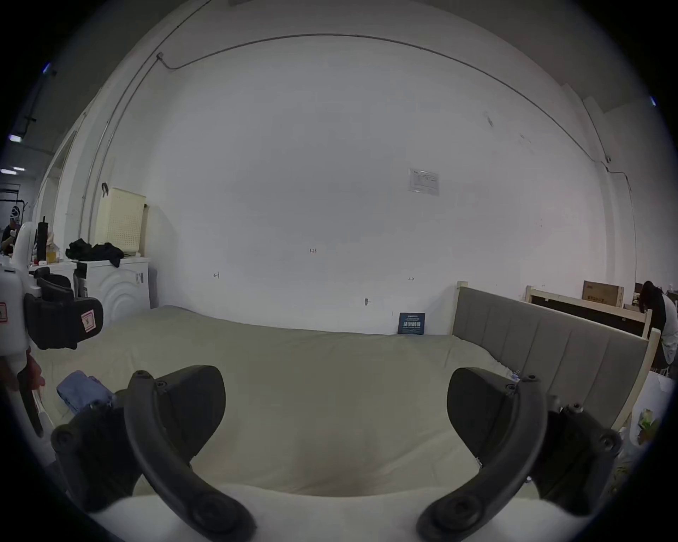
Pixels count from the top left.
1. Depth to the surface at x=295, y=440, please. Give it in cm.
Around 35.2 cm
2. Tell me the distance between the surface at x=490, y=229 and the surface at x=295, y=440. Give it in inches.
Around 64.9 in
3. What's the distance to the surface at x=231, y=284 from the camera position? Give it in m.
Around 1.188 m
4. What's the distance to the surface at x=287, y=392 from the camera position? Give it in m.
Around 0.541 m
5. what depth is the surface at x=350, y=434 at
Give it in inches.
Around 15.4 in
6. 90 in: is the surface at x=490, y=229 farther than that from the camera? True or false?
False
